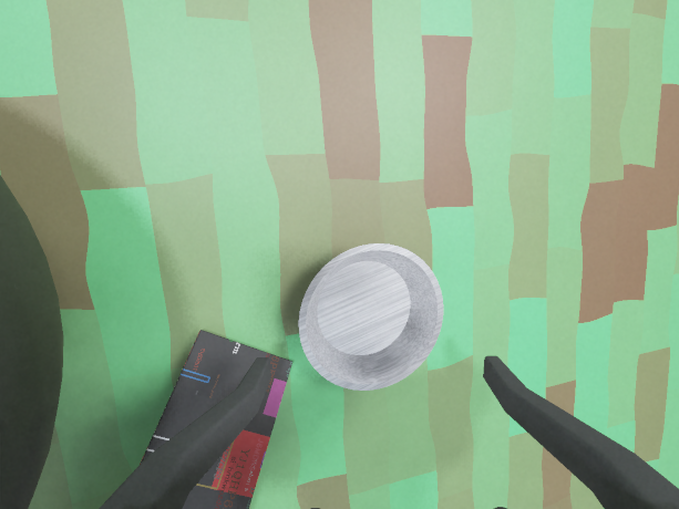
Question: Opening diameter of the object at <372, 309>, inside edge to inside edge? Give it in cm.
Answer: ~7.2 cm

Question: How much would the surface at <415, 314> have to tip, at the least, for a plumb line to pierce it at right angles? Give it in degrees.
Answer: ~55°

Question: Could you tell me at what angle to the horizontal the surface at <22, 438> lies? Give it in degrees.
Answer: ~87°

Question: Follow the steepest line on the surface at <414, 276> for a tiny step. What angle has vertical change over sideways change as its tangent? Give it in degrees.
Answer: ~60°

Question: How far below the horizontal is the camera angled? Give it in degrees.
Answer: ~73°

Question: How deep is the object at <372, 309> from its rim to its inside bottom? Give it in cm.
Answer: ~1.6 cm

